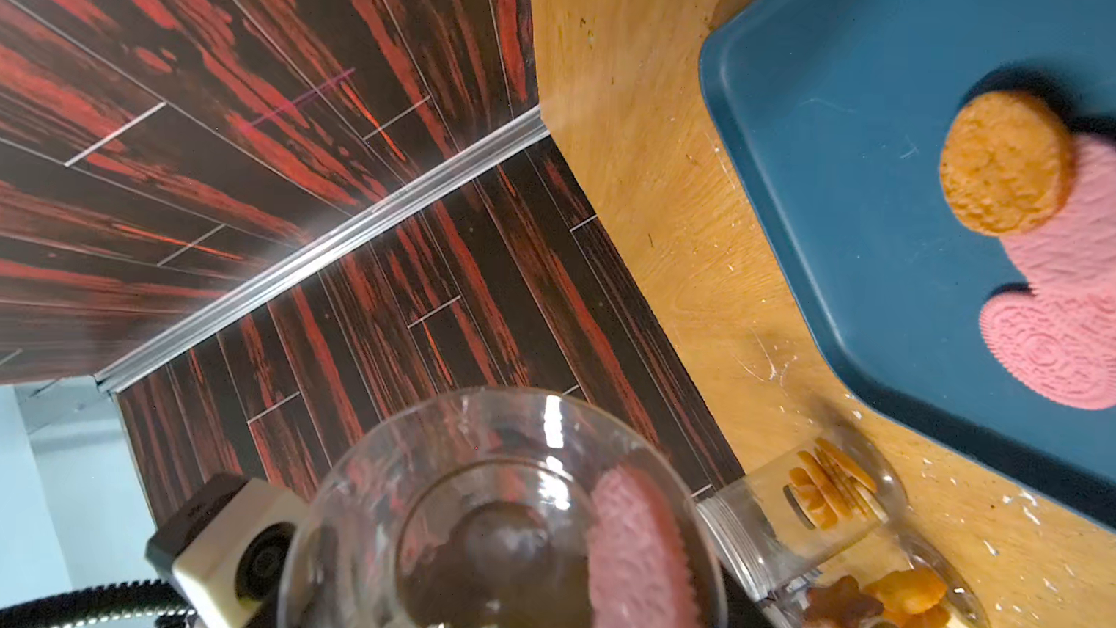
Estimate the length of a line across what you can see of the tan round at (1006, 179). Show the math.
True size: about 4.1 cm
Opposite edges: (1006, 91), (1006, 235)
Size in the image = 235 - 91 = 144 px
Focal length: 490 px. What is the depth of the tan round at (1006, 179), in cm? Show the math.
Distance from the camera = focal length * true size / size in the image = 490 * 4.1 / 144 = 14.0 cm
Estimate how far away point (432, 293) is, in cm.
90.8
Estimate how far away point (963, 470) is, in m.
0.258
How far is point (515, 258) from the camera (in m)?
0.891
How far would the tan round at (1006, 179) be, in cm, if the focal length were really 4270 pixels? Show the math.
Distance from the camera = focal length * true size / size in the image = 4270 * 4.1 / 144 = 121.6 cm
